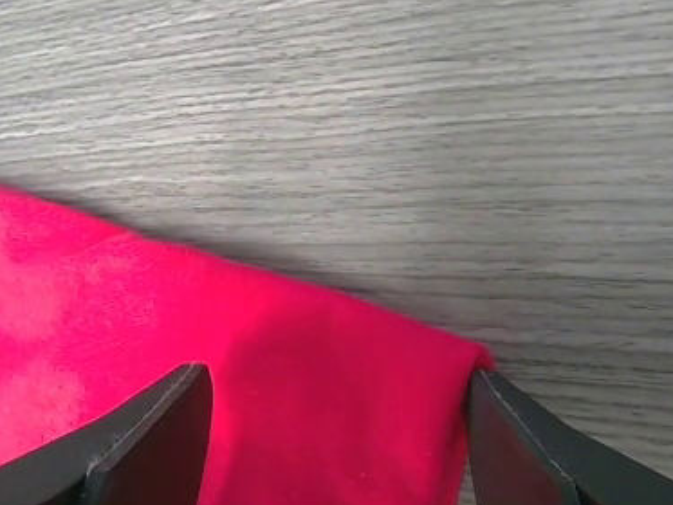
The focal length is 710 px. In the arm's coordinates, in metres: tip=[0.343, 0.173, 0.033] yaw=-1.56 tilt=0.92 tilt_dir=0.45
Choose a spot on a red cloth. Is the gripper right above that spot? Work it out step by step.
Red cloth: at (13, 316)
Going straight down, the gripper lands at: (334, 383)
Error right in the image ≈ -0.098 m
Error up in the image ≈ 0.010 m
Image right, in the arm's axes = (cos(yaw), sin(yaw)) = (cos(-1.56), sin(-1.56)) = (0.011, -1.000)
Image up, in the arm's axes = (-sin(yaw), cos(yaw)) = (1.000, 0.011)
Move = error right · image right + error up · image up = -0.098 · (0.011, -1.000) + 0.010 · (1.000, 0.011) = (0.009, 0.098) m
New position = tip + move = (0.343, 0.173) + (0.009, 0.098) = (0.352, 0.271) m
Length of the move = √(0.009² + 0.098²) = 0.098 m
Lined up (within 0.02 m)? 0.098 ≥ 0.02, so no
